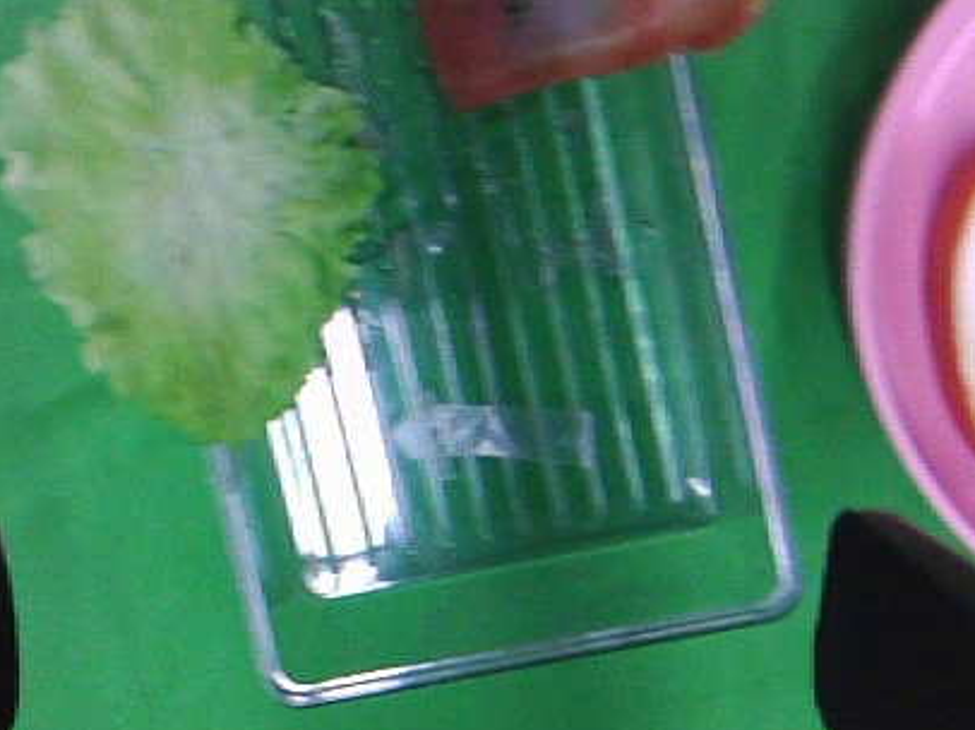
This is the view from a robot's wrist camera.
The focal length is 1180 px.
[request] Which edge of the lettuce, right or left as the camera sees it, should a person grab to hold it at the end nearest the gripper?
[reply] right
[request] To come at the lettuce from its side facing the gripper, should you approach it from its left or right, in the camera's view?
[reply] right
